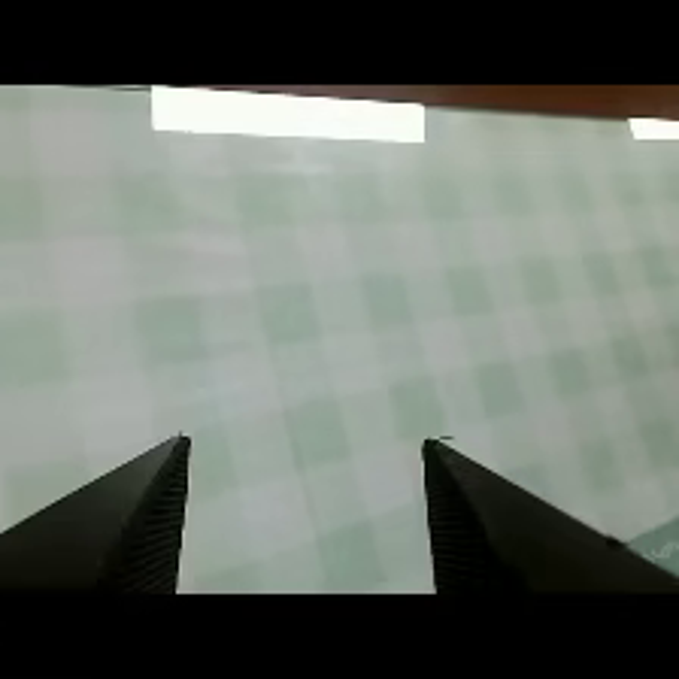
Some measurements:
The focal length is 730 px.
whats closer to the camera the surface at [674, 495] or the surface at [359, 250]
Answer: The surface at [359, 250]
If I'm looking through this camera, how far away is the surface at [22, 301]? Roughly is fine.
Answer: 38 centimetres
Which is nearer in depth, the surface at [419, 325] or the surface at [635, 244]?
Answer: The surface at [419, 325]
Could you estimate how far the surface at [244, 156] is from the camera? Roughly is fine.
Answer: 47 centimetres
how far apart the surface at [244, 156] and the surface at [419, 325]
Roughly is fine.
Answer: 16 centimetres
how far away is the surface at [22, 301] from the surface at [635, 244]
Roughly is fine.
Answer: 52 centimetres
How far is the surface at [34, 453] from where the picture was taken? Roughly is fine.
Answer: 36 centimetres
